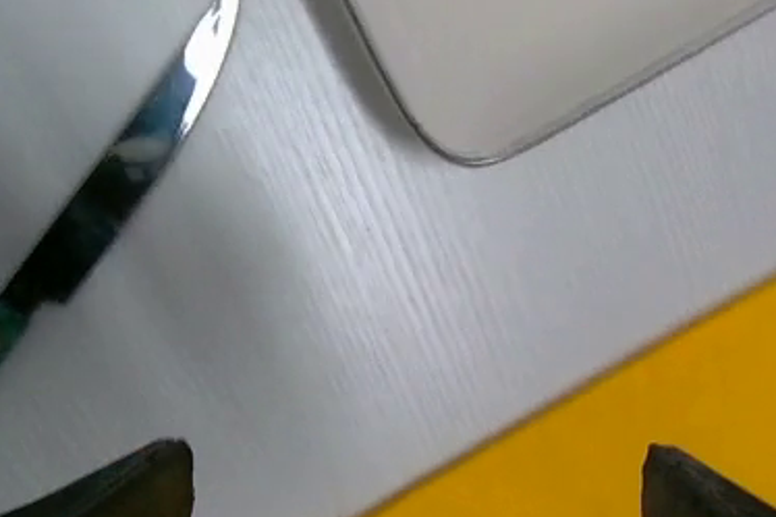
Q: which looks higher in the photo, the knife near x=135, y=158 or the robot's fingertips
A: the knife near x=135, y=158
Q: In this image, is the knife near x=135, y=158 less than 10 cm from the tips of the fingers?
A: no
